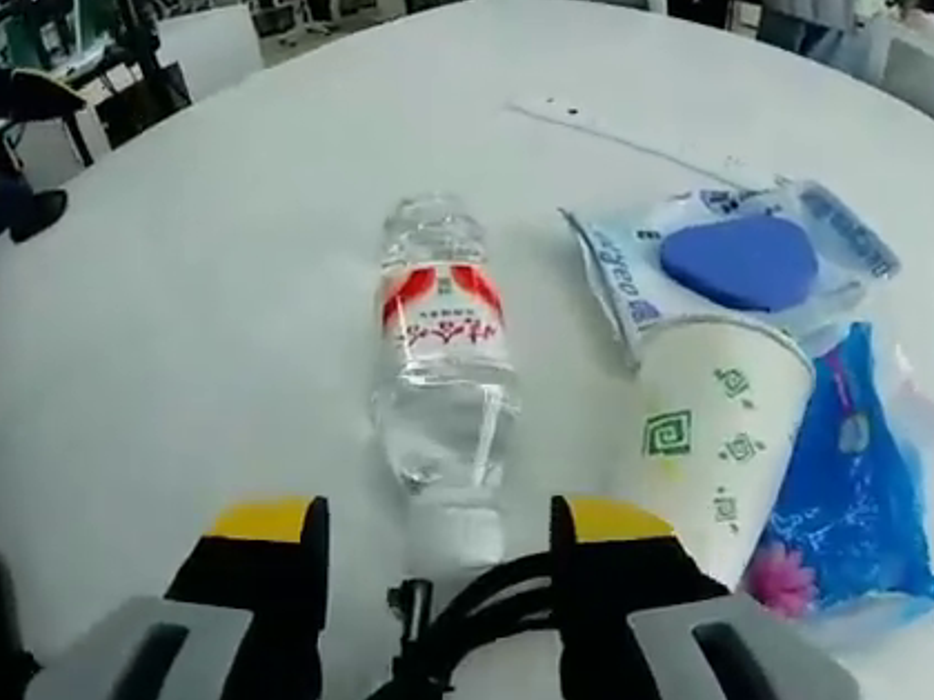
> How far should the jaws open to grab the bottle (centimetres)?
5.1
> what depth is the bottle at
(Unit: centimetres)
16.1
